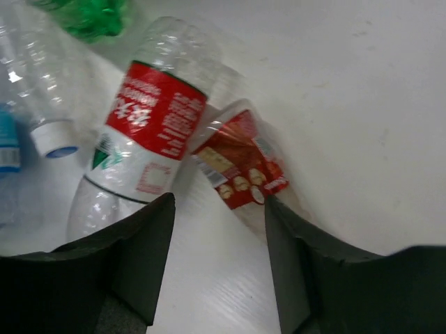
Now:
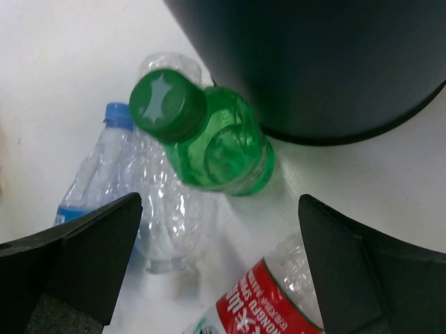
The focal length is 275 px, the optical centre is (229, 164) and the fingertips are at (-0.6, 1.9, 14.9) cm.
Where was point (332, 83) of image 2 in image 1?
out of view
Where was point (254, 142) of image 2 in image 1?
out of view
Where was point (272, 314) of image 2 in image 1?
[148, 89]
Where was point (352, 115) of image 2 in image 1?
out of view
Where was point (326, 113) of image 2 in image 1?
out of view
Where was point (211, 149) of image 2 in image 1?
out of view
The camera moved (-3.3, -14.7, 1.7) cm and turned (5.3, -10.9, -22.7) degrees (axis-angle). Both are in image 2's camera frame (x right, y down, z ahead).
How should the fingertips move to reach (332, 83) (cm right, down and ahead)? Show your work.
Match in image 1: out of view, so can't triangulate
Depth ≈ 15.2 cm
Right of the camera = (x − centre x) × depth / focal length = (332 − 229) × 15.2 / 275 = 5.7 cm
Down from the camera = (y − centre y) × depth / focal length = (83 − 164) × 15.2 / 275 = -4.5 cm
Offset = (right, down, depth) − fingertips = (5.7, -4.5, 15.2) − (-0.6, 1.9, 14.9) = (6.3, -6.4, 0.3) cm
Between the fingers? no
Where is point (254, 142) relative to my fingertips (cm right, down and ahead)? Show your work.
Match in image 1: out of view, so can't triangulate
Depth ≈ 15.7 cm
Right of the camera = (x − centre x) × depth / focal length = (254 − 229) × 15.7 / 275 = 1.4 cm
Down from the camera = (y − centre y) × depth / focal length = (142 − 164) × 15.7 / 275 = -1.3 cm
Offset = (right, down, depth) − fingertips = (1.4, -1.3, 15.7) − (-0.6, 1.9, 14.9) = (2.0, -3.2, 0.8) cm
Between the fingers? no
